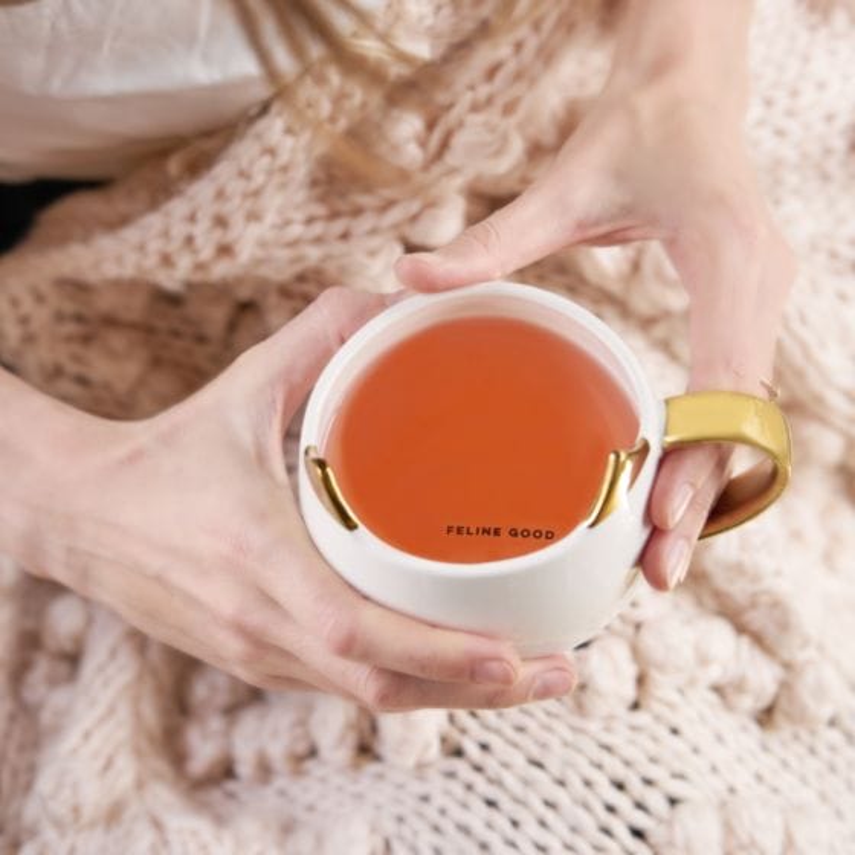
Estimate the camera's range to the white mug located at x=568, y=562. Roughly is fine.

19 inches

which is deeper the surface at x=8, y=286 or the surface at x=547, y=519

the surface at x=8, y=286

Camera distance of the surface at x=496, y=489? Roughly is fine.

20 inches

Along the viewing direction, how far away is the surface at x=696, y=168? Roughly is fine.

24 inches

Can you estimate how far the surface at x=547, y=519 is from the surface at x=696, y=168? Roughly is fine.

7 inches

